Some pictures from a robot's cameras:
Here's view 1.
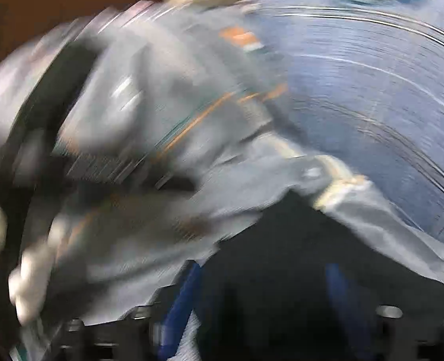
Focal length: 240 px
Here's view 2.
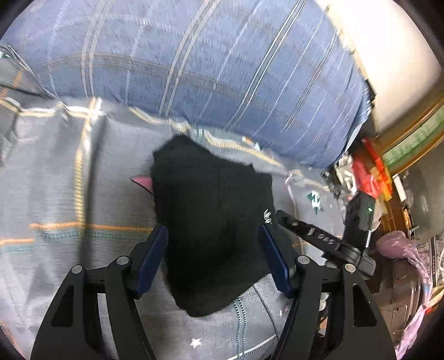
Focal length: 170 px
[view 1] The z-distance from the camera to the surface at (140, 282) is 18.6 centimetres.
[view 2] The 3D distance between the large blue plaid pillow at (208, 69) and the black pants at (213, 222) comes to 24.9 centimetres.
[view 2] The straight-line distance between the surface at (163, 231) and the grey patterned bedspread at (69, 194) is 12.9 centimetres.
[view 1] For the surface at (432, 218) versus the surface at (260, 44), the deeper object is the surface at (260, 44).
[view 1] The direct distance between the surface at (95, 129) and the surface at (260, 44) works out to 26.5 centimetres.
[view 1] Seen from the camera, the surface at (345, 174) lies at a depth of 27.5 centimetres.
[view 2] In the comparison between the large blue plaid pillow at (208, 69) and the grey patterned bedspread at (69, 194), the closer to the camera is the grey patterned bedspread.
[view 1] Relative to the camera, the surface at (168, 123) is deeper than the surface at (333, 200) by 4.3 centimetres.
